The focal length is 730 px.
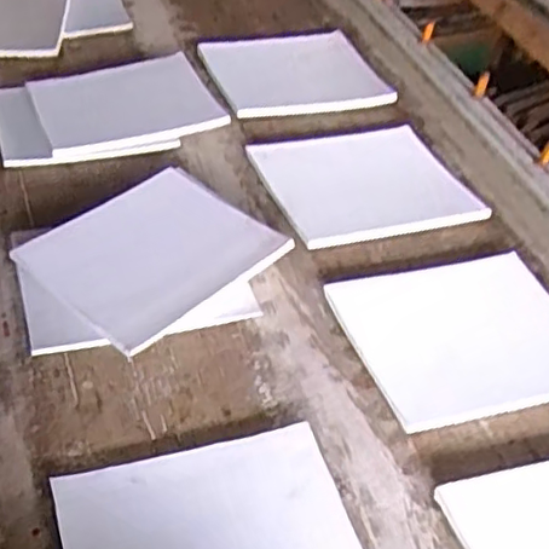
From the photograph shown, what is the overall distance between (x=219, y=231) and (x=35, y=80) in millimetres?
453

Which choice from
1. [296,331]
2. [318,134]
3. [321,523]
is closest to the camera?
[321,523]

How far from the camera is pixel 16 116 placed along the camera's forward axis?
1052 mm

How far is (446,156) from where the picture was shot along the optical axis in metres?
1.121

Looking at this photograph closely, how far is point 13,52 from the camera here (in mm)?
1169

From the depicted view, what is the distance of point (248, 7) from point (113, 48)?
0.270 m

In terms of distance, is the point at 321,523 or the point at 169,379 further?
the point at 169,379

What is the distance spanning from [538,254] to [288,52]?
1.825 ft

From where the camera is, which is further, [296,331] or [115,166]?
[115,166]

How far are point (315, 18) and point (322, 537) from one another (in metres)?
1.031

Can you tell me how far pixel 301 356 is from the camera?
84.7 centimetres

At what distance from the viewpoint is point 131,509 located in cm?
66.7

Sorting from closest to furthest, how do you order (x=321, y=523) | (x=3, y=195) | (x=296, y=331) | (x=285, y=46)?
(x=321, y=523) → (x=296, y=331) → (x=3, y=195) → (x=285, y=46)

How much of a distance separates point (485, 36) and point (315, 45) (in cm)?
109.4

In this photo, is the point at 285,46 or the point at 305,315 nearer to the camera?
the point at 305,315

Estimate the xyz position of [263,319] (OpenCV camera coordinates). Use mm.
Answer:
(-14, 54, 872)

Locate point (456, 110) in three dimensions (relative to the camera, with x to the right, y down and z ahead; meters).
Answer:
(0.279, -0.252, 1.217)

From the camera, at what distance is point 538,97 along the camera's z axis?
1.929 m

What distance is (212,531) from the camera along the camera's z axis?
26.06 inches

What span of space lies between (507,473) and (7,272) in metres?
0.616

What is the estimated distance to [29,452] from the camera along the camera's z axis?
704mm

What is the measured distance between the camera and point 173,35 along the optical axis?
4.331 feet

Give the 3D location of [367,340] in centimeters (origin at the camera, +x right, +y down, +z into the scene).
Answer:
(10.6, 7.8, 86.5)
